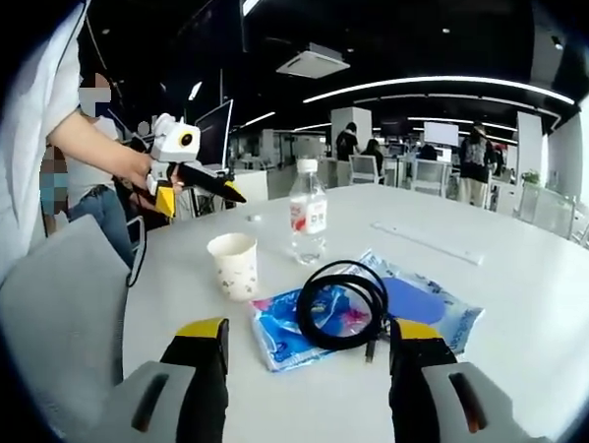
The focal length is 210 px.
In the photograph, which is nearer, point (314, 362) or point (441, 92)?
point (314, 362)

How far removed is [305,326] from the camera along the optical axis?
201 mm

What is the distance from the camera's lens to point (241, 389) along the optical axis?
0.140 m

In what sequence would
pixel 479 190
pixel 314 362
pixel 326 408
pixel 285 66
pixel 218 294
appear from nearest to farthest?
pixel 326 408 → pixel 314 362 → pixel 218 294 → pixel 479 190 → pixel 285 66

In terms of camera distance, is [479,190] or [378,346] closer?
[378,346]

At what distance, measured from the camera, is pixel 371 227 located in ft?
1.634

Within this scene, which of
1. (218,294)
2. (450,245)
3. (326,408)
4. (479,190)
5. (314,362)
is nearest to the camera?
(326,408)

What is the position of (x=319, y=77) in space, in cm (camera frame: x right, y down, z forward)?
(42.3, -272.7, 320.8)

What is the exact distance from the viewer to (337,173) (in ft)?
12.039

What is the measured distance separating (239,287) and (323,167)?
14.371 ft

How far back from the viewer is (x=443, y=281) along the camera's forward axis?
262 mm

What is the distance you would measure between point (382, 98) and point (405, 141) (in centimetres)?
247.9

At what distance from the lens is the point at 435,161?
6.754 feet

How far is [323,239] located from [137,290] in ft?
1.154

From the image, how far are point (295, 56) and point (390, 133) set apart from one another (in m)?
2.100

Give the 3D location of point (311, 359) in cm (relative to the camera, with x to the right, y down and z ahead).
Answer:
(1.5, 13.4, 16.9)

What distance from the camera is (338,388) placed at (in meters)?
0.137

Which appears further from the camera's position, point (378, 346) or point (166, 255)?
point (166, 255)

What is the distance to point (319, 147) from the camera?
17.035ft

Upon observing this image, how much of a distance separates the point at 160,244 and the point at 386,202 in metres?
0.761

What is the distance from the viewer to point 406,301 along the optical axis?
0.727ft

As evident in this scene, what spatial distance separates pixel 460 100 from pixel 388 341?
600.9 cm

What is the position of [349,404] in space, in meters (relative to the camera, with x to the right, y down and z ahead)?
(0.045, 0.154, 0.120)
